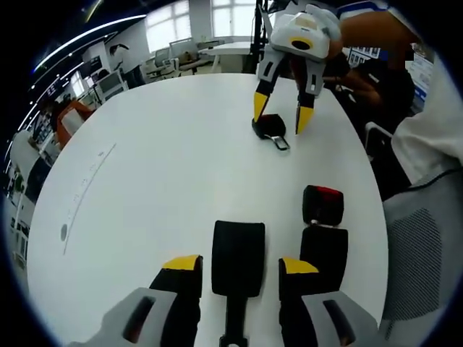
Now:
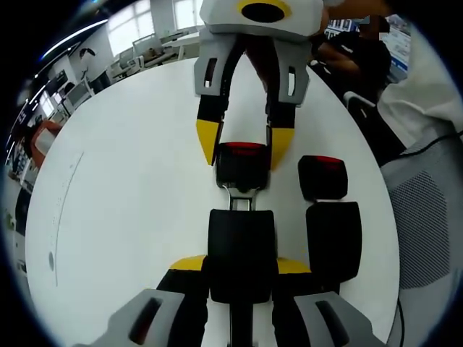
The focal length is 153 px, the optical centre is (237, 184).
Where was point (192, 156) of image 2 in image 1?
[218, 166]
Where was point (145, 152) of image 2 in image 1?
[177, 155]
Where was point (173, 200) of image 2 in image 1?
[197, 200]
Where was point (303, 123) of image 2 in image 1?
[318, 152]
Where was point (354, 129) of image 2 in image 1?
[364, 162]
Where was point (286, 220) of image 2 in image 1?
[286, 233]
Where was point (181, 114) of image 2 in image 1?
[213, 127]
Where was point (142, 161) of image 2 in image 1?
[173, 162]
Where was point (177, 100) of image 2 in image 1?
[211, 113]
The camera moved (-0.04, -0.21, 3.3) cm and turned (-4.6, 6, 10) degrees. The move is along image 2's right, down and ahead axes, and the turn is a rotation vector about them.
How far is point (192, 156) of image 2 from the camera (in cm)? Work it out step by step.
In image 1: (218, 166)
Lens distortion: small
Corrected for the turn = (218, 166) rotated by (4.6, -6, -10) degrees = (197, 158)
Parallax in x = 197 − 192 = 5 px, too small to triangulate
Depth by eye ≈ 17.4 cm
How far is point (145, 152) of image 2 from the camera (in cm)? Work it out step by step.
In image 1: (177, 155)
Lens distortion: too large to triangulate
Depth by eye ≈ 18.0 cm
